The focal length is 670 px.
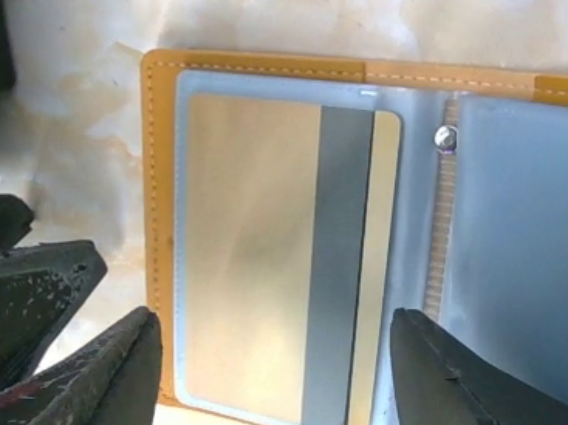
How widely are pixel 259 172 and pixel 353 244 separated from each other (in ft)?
0.097

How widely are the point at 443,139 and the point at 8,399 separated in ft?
0.335

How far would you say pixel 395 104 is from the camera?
151mm

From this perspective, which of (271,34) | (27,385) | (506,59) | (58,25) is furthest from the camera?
(58,25)

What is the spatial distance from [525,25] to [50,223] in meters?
0.150

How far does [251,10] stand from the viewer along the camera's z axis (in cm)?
16.8

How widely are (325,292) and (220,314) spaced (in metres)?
0.031

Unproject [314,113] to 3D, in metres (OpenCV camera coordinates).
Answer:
(0.007, -0.023, 0.158)

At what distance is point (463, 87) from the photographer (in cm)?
14.7

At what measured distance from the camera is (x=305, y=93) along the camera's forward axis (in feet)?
0.519

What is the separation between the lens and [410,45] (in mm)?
153

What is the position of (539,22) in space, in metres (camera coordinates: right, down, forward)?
(0.054, -0.040, 0.141)

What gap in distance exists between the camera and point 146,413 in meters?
0.131

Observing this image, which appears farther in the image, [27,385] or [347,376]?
[347,376]

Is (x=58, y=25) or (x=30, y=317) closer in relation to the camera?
(x=30, y=317)

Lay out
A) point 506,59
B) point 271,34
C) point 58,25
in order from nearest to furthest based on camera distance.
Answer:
point 506,59
point 271,34
point 58,25

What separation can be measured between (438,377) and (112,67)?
131 mm

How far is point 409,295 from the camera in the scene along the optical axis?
0.159 meters

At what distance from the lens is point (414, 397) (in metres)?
0.123

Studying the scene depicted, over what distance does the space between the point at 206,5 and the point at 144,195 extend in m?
0.055

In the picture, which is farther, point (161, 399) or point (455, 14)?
point (161, 399)

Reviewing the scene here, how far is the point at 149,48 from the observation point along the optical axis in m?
0.183

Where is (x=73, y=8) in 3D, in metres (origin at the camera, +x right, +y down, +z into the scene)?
(-0.059, -0.058, 0.191)
